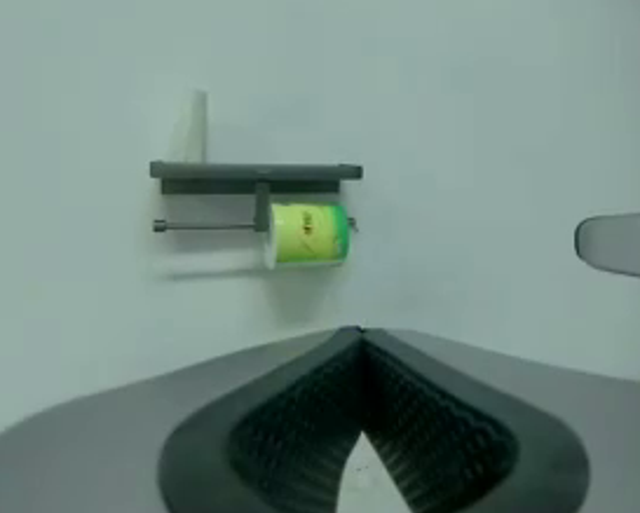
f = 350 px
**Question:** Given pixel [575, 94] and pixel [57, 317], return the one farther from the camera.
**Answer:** pixel [575, 94]

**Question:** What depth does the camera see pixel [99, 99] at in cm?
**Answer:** 45.9 centimetres

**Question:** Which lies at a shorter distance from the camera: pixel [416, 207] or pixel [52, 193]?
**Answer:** pixel [52, 193]

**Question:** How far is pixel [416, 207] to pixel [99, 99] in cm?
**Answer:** 55.9 centimetres

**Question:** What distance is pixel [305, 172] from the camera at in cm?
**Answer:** 46.7 centimetres

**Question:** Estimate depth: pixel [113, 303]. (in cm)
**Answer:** 53.3 centimetres

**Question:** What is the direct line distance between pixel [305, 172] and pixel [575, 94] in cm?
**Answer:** 75.3 centimetres

